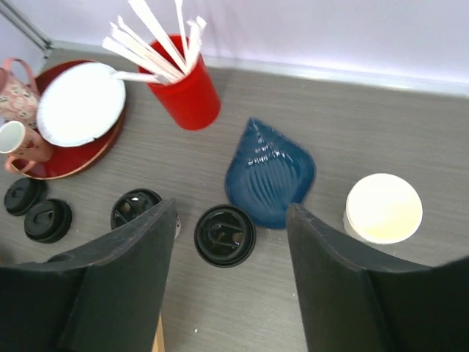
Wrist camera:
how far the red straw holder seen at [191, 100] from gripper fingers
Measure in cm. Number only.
39.2

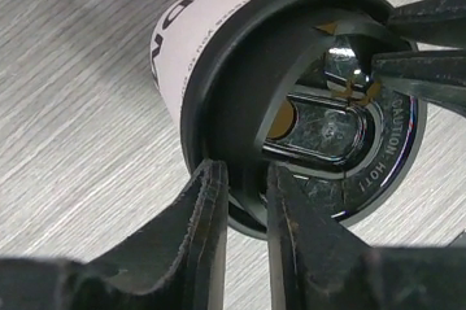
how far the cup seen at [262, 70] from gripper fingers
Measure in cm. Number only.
3.1

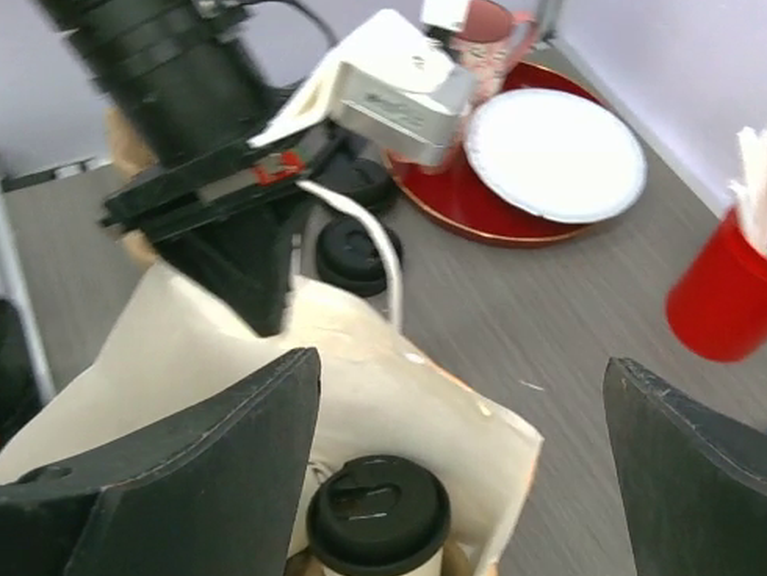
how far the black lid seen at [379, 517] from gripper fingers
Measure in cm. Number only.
22.9

